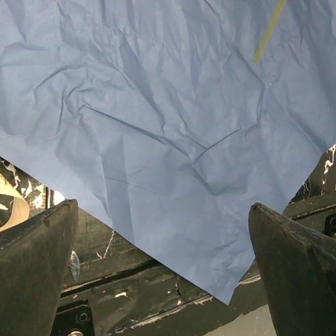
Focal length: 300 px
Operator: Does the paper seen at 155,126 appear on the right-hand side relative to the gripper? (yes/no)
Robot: no
